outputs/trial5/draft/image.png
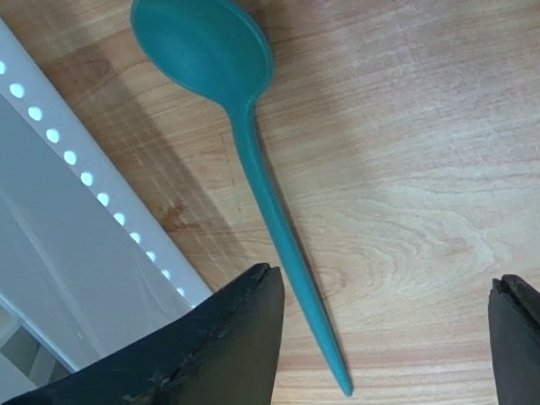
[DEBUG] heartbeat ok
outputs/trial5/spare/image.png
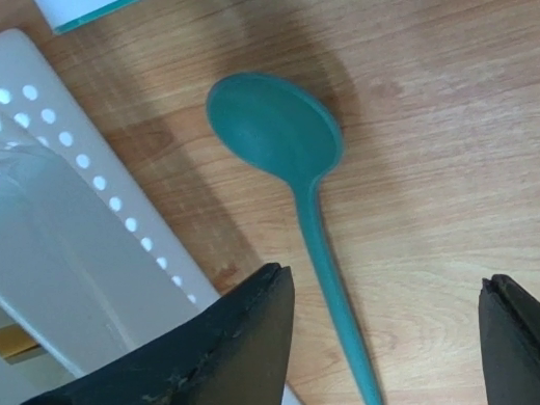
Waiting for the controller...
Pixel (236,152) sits 21.6 cm from the camera.
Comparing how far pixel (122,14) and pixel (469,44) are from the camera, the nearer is pixel (469,44).
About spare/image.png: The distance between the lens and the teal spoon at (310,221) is 22.5 cm.
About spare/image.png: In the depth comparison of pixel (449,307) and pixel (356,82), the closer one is pixel (356,82).
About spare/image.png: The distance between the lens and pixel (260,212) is 24.2 cm.
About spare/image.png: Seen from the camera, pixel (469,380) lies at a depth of 24.4 cm.
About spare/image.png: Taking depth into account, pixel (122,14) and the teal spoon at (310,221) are 8.9 cm apart.
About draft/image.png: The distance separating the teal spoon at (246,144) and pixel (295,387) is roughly 12.5 cm.
